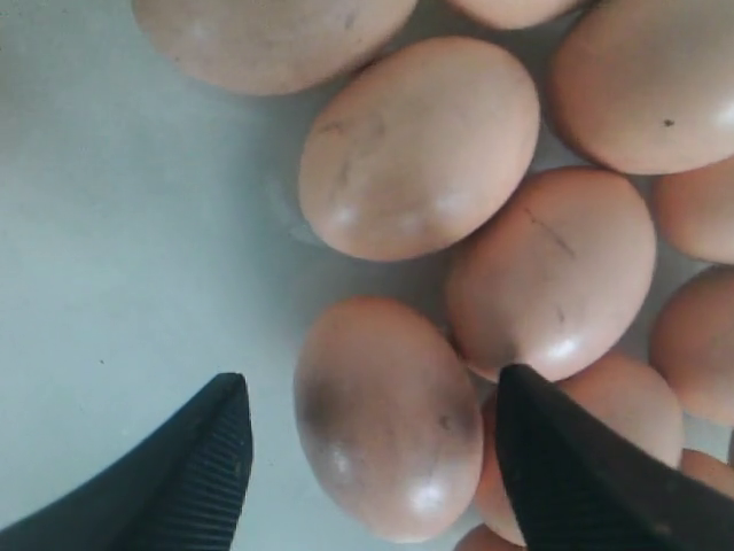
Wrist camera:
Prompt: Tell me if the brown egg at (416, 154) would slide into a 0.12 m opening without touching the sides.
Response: Yes

